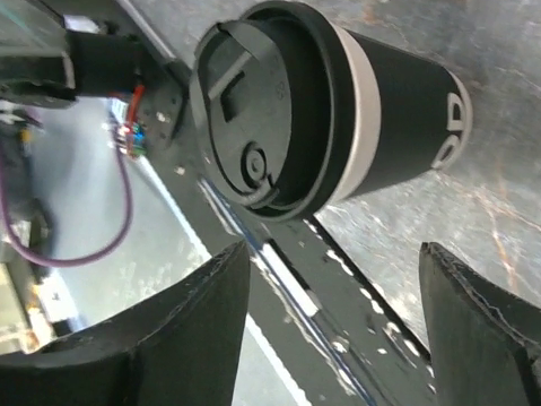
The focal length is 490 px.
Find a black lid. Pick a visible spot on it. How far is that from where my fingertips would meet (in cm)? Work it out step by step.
Where the fingertips would meet: at (333, 252), depth ≈ 15.0 cm
Black lid: at (259, 81), depth ≈ 17.9 cm
Forward = object depth − fingertip depth = 17.9 − 15.0 = 2.9 cm
Right of the fingertips ≈ -2.7 cm
Down from the fingertips ≈ -5.9 cm
Total distance = √(forward² + right² + down²) = √(2.9² + (-2.7)² + (-5.9)²) = 7.1 cm
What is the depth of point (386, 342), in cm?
31.8
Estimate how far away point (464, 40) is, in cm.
25.8
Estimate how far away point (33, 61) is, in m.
0.397
